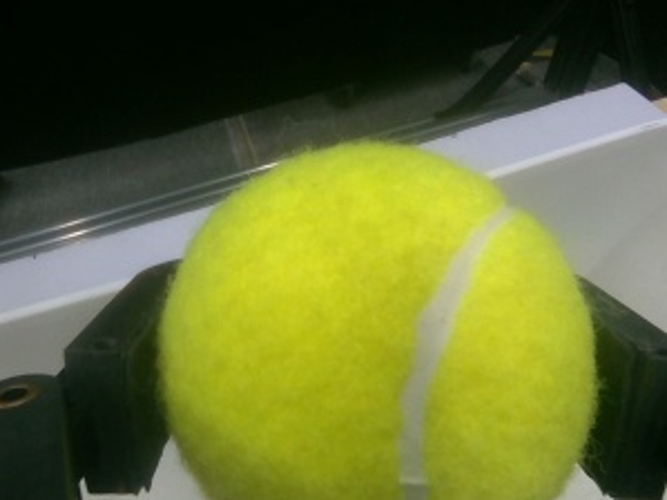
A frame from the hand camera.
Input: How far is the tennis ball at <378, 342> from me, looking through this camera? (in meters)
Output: About 0.057 meters from the camera.
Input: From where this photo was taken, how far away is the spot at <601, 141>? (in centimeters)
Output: About 15.0 centimeters from the camera.
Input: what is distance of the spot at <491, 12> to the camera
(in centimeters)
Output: About 121.2 centimeters.
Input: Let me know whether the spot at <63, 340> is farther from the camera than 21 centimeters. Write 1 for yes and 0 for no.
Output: 0
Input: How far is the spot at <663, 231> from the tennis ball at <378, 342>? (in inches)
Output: My estimate is 6.5 inches.
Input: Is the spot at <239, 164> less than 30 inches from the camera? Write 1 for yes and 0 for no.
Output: 0
